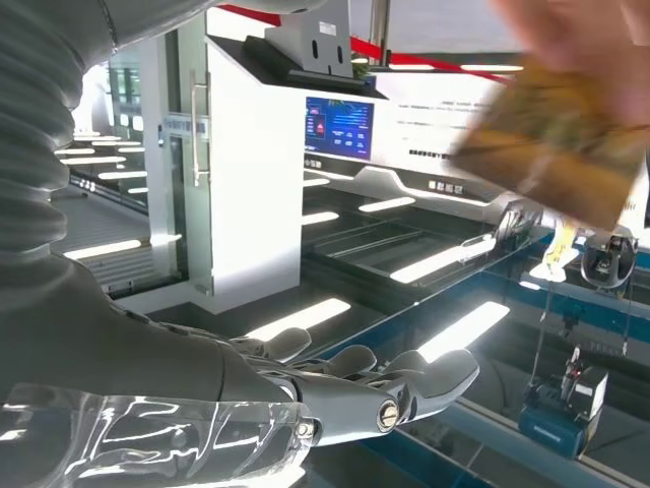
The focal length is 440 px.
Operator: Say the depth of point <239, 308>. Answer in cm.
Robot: Around 410.1 cm.
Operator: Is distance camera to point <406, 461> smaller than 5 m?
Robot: Yes.
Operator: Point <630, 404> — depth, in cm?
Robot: Around 272.1 cm.
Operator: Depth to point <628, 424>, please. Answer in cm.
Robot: Around 255.1 cm.
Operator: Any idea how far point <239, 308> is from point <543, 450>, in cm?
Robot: Around 283.1 cm.
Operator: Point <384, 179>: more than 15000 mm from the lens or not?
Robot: No.
